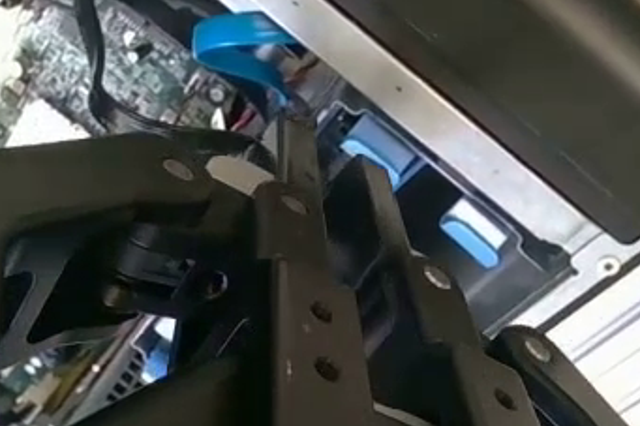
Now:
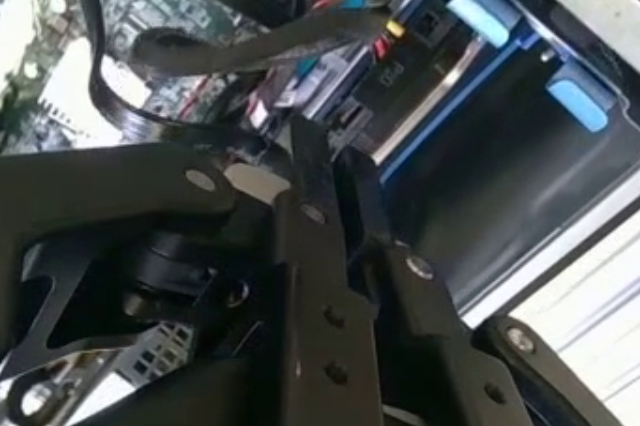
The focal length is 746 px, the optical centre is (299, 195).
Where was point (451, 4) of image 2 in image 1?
[344, 143]
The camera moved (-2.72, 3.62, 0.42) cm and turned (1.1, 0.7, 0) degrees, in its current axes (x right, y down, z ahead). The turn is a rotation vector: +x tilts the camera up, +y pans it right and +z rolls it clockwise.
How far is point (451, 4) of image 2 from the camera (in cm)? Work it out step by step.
Match in image 1: (344, 143)
Lens distortion: small
Without the rotation = (344, 143) rotated by (-1.1, -0.7, 0) degrees = (335, 157)
Disparity in y = 157 - 4 = 153 px
Pixels from centre = 157 - 195 = -38 px
Depth = (focal length * move down - pixels from centre * move ahead) / disparity = (746 * 3.62 - (-38) * 0.42) / 153 = (2700.52 - (-15.96)) / 153 = 2716.48 / 153 = 17.8 cm
